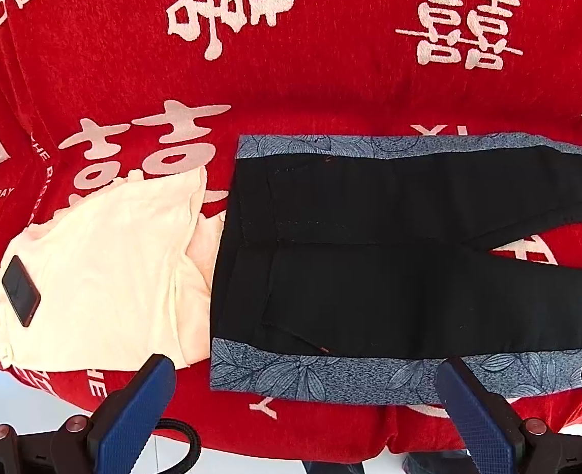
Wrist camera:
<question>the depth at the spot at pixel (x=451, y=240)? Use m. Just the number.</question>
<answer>0.372</answer>
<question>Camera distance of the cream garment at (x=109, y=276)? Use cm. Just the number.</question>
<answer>42.7</answer>
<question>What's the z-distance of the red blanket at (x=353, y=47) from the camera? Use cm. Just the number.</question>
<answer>39.2</answer>
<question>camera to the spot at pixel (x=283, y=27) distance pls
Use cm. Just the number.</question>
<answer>37.5</answer>
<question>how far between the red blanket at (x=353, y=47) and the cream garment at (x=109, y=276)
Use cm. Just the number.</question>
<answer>49.6</answer>
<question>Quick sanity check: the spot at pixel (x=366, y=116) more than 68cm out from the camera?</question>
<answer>No.</answer>
